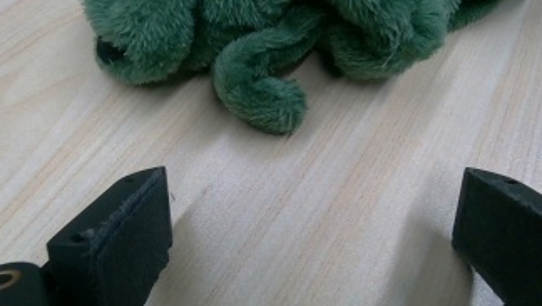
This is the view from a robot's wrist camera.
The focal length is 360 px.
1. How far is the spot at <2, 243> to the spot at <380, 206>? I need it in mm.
approximately 110 millimeters
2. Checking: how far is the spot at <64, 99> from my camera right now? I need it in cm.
approximately 13.0 centimeters
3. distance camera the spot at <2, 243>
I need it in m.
approximately 0.104 meters
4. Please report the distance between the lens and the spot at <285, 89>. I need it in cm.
approximately 11.5 centimeters
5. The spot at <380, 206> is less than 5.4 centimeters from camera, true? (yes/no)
no
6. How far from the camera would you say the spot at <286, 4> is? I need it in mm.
approximately 118 millimeters
